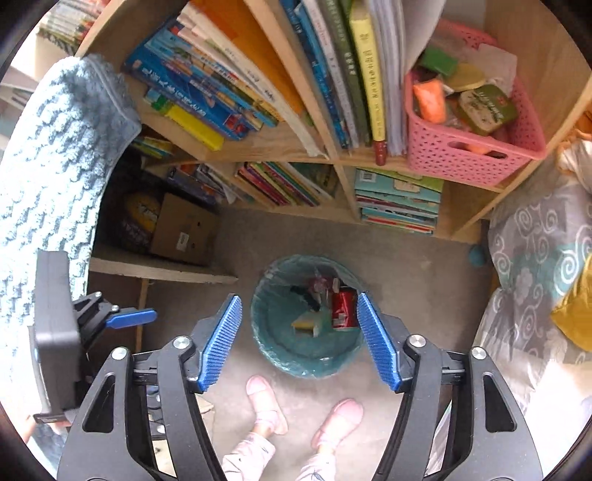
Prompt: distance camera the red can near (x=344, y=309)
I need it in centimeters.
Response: 49.1

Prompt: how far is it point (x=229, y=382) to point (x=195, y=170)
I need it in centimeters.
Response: 76.2

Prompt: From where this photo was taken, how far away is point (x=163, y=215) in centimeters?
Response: 62.4

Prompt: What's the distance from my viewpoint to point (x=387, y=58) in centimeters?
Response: 14.5

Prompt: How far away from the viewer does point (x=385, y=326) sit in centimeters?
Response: 8.7

